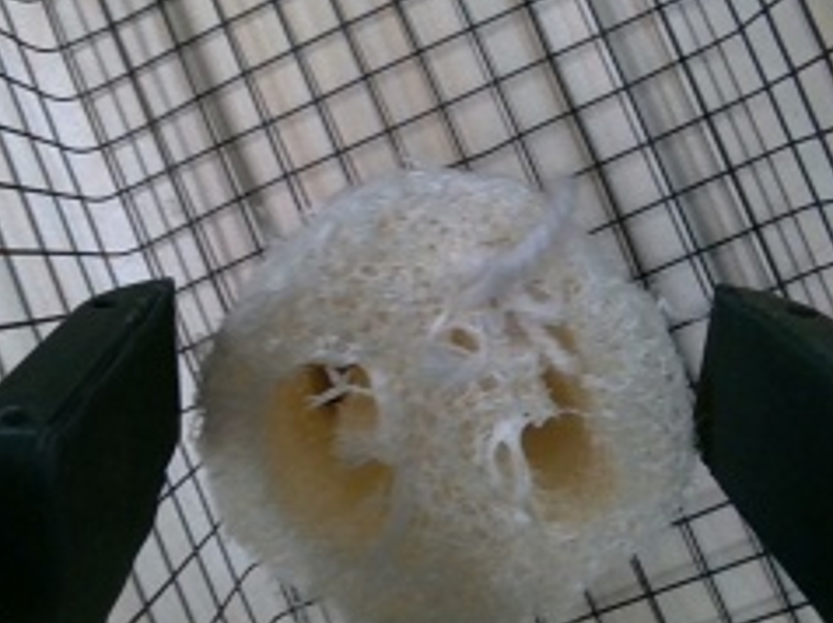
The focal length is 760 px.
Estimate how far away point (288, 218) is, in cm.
17.8
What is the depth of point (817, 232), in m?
0.164
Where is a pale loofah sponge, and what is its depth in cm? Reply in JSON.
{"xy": [449, 439], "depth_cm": 7.8}
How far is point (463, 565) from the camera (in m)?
0.093
